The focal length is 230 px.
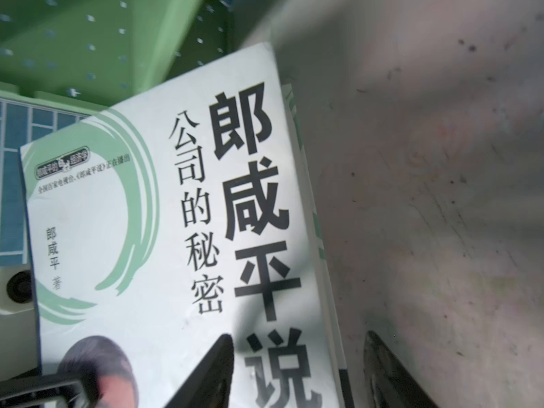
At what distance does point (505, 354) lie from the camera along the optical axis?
3.95 inches

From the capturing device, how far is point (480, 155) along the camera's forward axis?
0.369ft

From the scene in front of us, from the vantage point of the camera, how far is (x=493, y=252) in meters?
0.106

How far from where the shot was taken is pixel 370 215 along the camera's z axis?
0.166 m

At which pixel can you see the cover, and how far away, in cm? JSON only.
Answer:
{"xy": [174, 211], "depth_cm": 11.9}

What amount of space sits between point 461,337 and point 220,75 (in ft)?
0.594

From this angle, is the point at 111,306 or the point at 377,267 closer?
the point at 111,306

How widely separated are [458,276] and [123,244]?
0.184m

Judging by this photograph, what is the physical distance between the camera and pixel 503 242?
103mm

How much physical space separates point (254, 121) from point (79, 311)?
137 mm

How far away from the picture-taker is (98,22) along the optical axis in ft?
0.951

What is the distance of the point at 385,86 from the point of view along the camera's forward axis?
0.159 meters

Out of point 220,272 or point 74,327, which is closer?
point 220,272

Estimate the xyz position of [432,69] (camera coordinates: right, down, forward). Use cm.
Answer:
(9.8, -7.6, 13.4)

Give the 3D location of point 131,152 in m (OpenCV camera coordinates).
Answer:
(-0.074, -0.025, 0.132)

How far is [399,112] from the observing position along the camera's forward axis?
149mm

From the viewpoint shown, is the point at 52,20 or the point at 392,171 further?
the point at 52,20

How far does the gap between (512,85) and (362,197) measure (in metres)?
0.097
